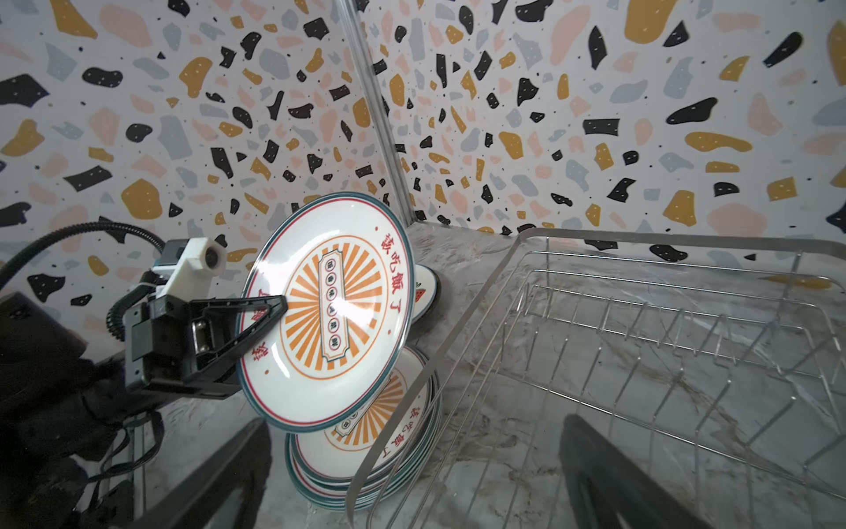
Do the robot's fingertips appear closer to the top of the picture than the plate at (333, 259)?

No.

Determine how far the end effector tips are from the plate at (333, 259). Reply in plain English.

Approximately 188 mm.

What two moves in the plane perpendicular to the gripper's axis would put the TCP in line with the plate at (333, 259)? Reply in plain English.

It's 70 mm to the left and 28 mm down in the gripper's frame.

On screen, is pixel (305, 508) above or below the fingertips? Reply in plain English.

Pixel (305, 508) appears below the fingertips in the picture.

